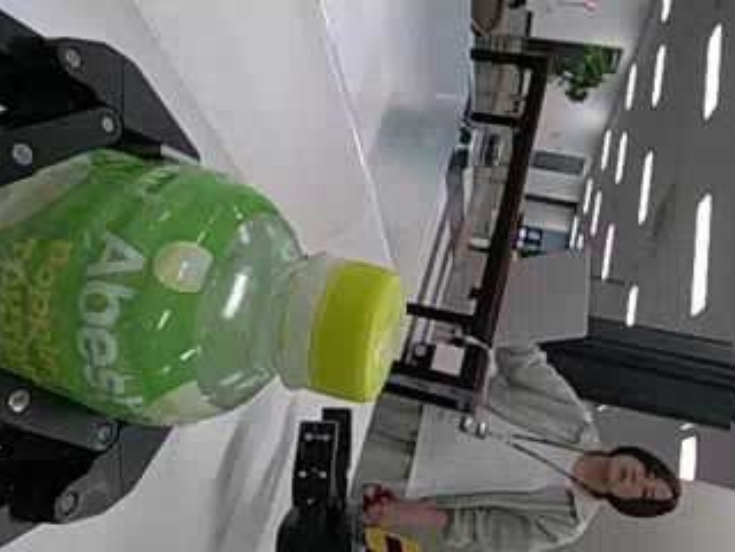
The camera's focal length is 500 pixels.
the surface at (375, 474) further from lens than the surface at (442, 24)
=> yes
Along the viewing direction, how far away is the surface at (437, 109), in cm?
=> 52.6
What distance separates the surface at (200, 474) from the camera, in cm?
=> 33.9
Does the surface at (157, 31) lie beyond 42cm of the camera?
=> no
